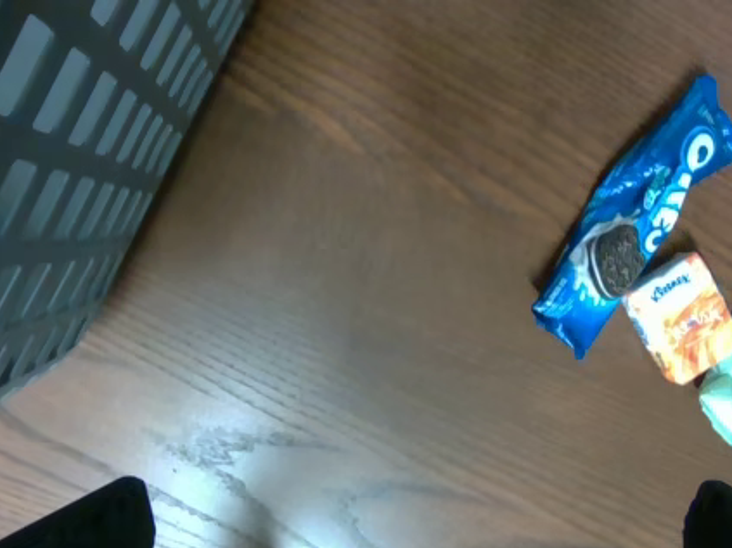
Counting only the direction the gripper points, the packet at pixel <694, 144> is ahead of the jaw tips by 282 mm.
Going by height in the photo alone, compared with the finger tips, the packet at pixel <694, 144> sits higher.
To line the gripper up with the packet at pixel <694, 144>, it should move 171 mm right and 14 mm up.
